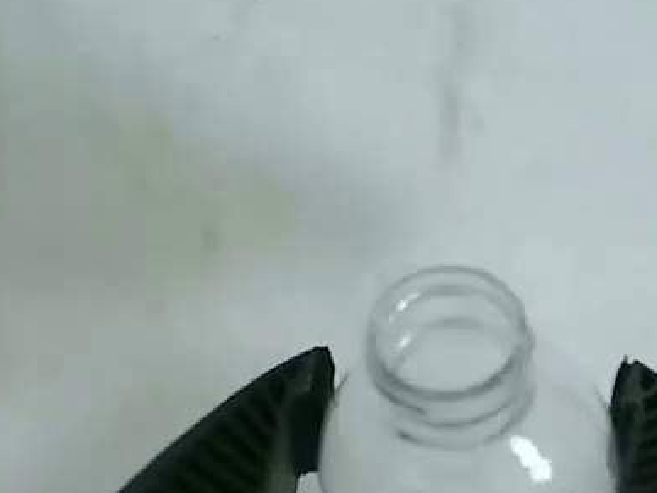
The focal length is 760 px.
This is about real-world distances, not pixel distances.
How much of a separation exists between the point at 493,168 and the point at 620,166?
0.031m

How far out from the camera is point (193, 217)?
155 millimetres

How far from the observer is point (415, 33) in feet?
0.521

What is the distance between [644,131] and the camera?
0.557 feet

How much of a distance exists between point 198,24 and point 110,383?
7.2 centimetres

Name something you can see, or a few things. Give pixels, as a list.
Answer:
- clear bottle (459, 476)

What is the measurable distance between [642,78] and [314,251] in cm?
8.3

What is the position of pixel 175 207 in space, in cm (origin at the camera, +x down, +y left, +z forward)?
(-0.7, 3.0, 15.5)

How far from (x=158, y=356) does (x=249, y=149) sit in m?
0.045

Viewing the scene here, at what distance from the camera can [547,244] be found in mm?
170

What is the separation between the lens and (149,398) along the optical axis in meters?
0.157

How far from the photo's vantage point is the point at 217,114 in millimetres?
154

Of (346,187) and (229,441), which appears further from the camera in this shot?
(346,187)

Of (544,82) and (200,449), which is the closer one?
(200,449)

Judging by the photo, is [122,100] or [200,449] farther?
[122,100]

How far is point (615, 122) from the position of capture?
0.168 meters

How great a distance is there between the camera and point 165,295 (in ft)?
0.510

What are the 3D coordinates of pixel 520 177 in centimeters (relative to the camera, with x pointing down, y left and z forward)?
(-1.5, -4.2, 16.7)
